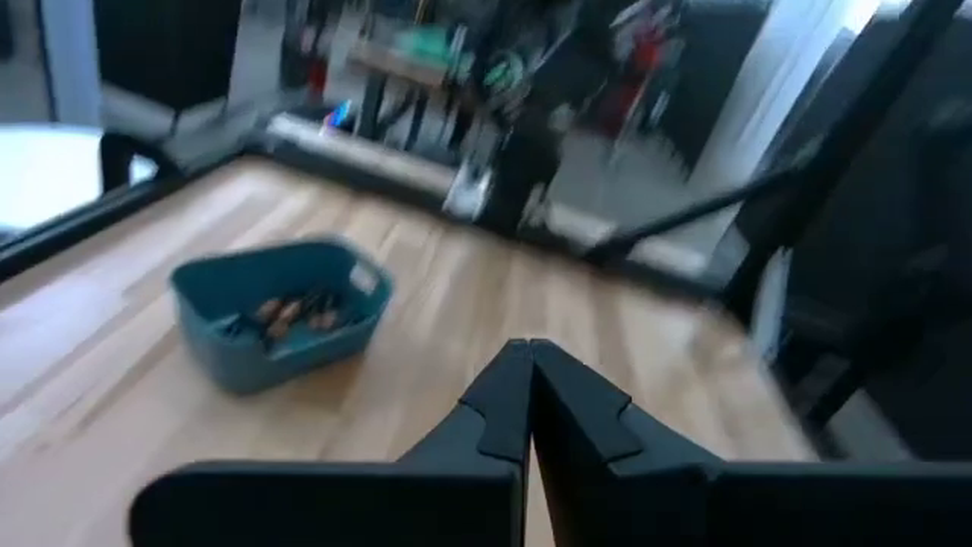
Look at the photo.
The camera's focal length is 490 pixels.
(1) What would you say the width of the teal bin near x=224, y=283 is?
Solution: 6.1 in
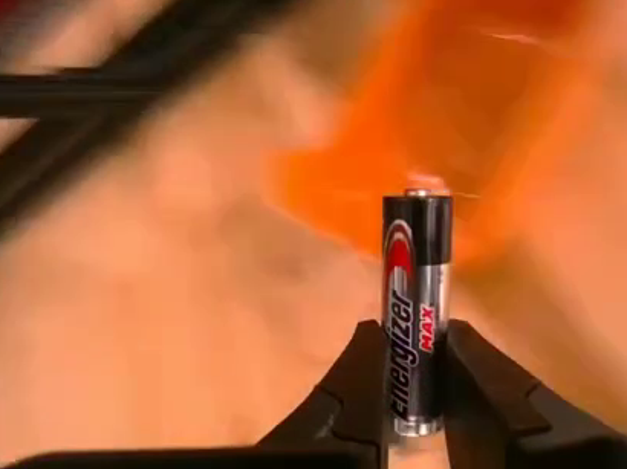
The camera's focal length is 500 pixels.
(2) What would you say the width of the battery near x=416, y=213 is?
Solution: 0.5 in
